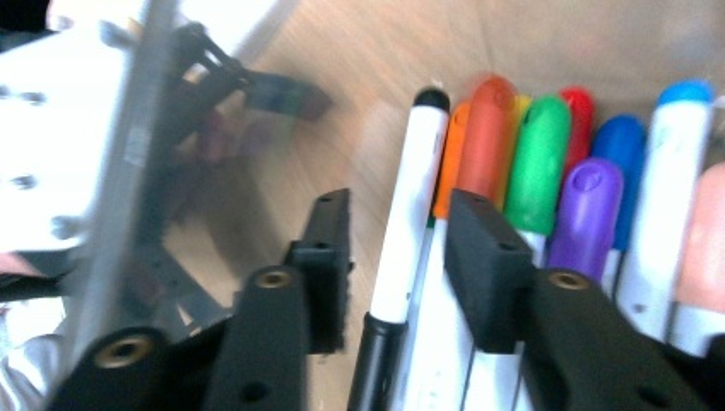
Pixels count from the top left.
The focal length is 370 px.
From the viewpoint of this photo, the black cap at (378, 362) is 13.7 cm away.
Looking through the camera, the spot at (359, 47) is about 19.9 cm away.
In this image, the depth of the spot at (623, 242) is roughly 12.5 cm.
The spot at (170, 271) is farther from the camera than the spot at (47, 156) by 6.1 cm.
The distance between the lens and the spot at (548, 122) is 12.6 cm.
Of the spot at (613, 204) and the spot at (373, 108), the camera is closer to the spot at (613, 204).
